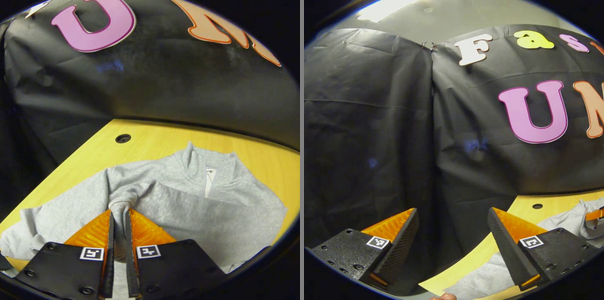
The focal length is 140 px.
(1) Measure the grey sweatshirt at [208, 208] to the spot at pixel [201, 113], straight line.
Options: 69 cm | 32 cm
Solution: 32 cm
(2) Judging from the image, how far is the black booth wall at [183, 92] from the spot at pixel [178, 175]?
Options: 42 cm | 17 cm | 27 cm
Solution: 27 cm
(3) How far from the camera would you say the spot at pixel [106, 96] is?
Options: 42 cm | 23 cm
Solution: 42 cm
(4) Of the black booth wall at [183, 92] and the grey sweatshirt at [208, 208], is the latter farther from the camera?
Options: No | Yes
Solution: No
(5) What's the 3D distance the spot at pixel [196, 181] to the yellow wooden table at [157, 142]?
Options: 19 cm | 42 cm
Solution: 19 cm
